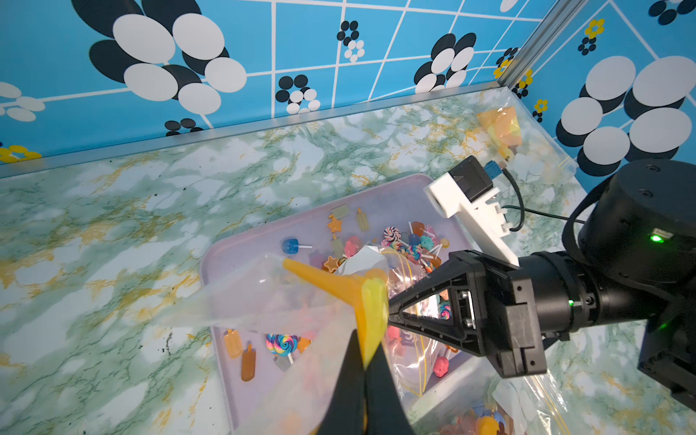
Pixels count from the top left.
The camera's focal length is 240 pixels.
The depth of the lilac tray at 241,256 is 13.1 in.
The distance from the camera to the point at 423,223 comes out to 16.4 in.
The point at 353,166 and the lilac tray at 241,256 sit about 8.8 in from each other.
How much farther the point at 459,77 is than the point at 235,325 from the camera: 12.3 in.
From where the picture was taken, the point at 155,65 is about 12.5 in away.
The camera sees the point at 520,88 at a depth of 26.5 in.
